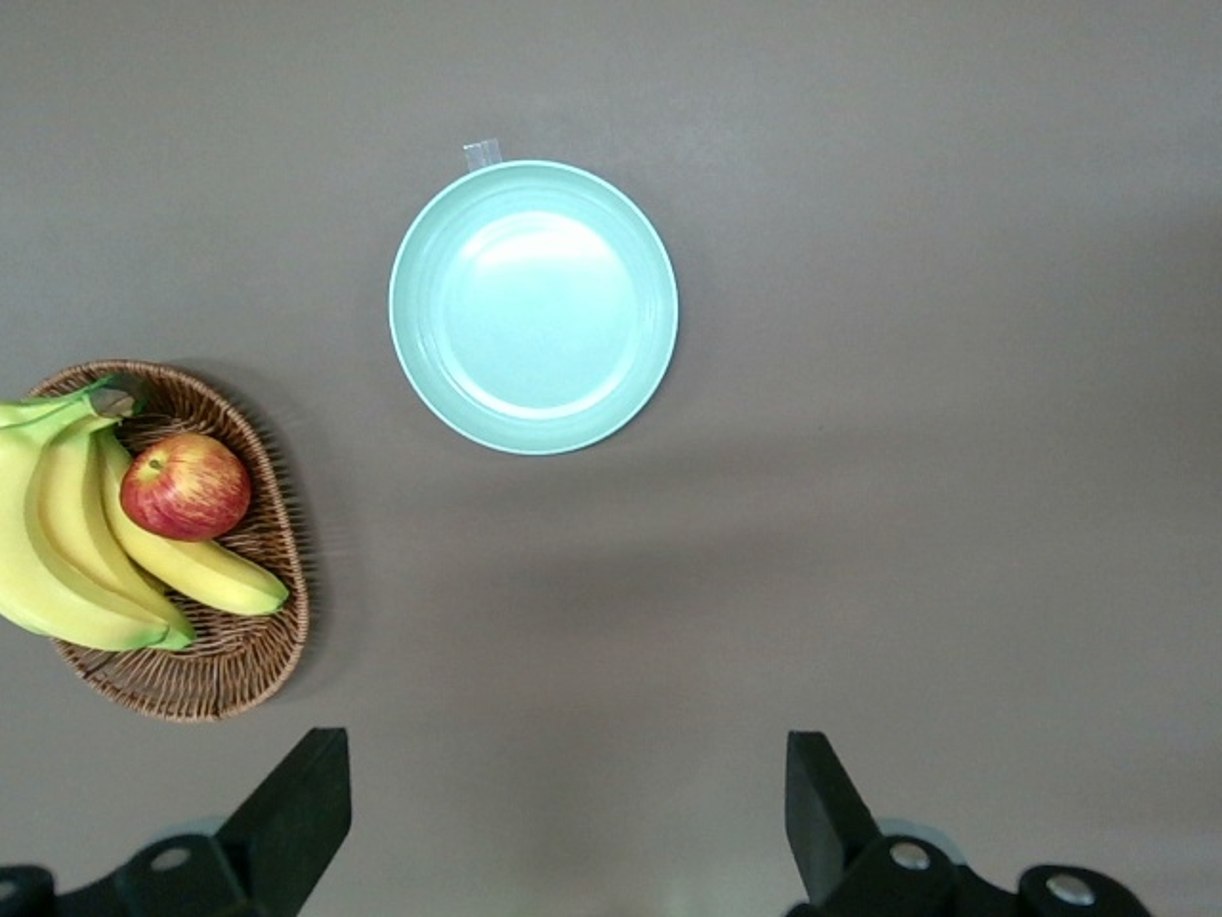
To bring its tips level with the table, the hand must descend 0.389 m.
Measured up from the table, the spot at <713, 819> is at 0.000 m.
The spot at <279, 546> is 0.023 m above the table.
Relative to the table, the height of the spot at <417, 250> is 0.017 m.
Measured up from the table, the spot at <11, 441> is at 0.103 m.
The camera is 0.536 m above the table.
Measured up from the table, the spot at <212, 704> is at 0.026 m.
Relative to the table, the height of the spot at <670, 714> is 0.000 m.
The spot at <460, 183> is 0.017 m above the table.
